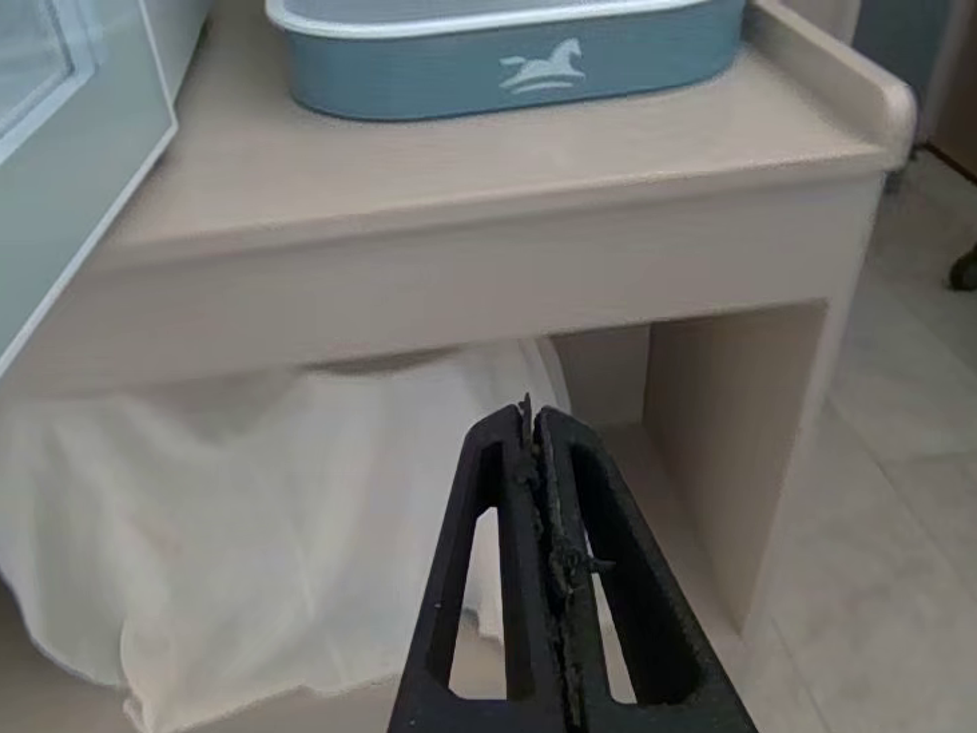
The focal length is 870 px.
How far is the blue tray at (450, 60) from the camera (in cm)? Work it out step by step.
Actual span ≈ 31.1 cm
Opposite edges: (288, 60), (734, 60)
Apparent span = 734 − 288 = 446 px
Depth = focal length × actual span / apparent span = 870 × 31.1 / 446 = 60.7 cm
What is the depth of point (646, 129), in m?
0.55
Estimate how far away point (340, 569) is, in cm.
78.1
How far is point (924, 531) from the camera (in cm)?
142.9
